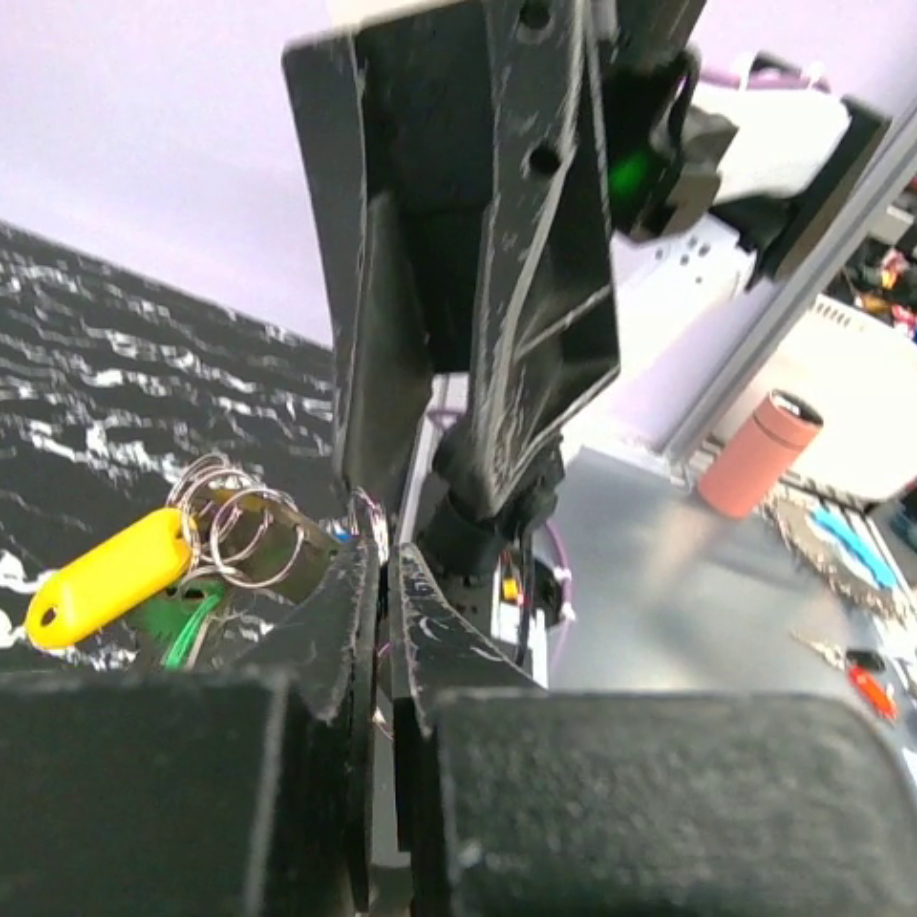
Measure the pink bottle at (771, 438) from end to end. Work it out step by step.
Physical size ≈ 14.2 cm
Endpoints: (715, 507), (803, 401)
Apparent size = √((803 − 715)² + (507 − 401)²) = 138 px
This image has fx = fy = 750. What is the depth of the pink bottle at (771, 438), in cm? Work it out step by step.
Depth = focal length × physical size / apparent size = 750 × 14.2 / 138 = 77.2 cm
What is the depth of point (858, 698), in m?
0.660
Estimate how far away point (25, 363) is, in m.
0.610
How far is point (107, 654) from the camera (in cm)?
44.5
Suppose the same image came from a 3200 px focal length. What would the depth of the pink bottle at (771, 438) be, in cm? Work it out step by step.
Depth = focal length × physical size / apparent size = 3200 × 14.2 / 138 = 329.3 cm
